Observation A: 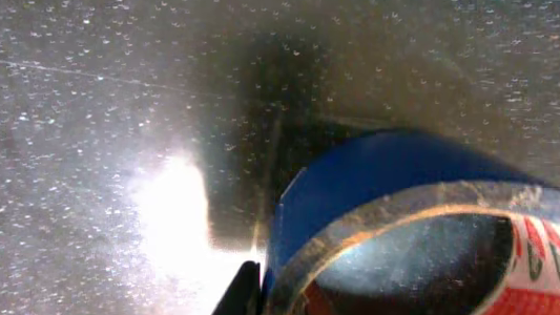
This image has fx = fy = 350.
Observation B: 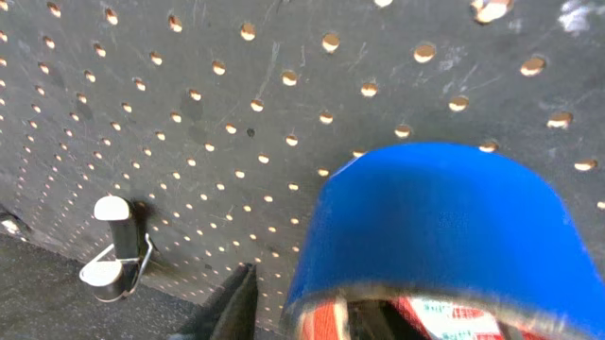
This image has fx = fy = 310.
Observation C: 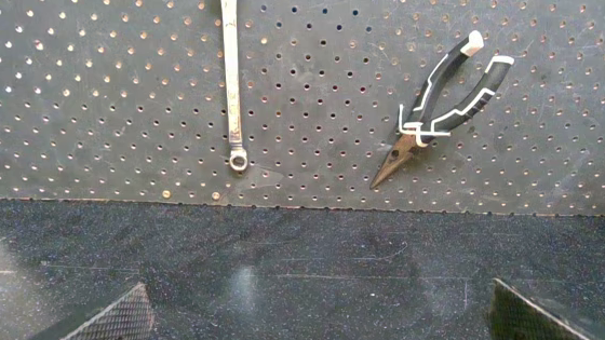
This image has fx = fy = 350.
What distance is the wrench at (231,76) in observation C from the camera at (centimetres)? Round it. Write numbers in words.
Thirty-one centimetres
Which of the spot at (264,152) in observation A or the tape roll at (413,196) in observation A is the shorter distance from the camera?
The tape roll at (413,196) in observation A
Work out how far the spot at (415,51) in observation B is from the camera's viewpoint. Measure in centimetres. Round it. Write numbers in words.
Nine centimetres
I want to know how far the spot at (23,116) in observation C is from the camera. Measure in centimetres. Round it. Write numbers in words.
Thirty-four centimetres
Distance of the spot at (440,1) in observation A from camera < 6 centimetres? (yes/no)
No
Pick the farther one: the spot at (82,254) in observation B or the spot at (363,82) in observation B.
The spot at (82,254) in observation B
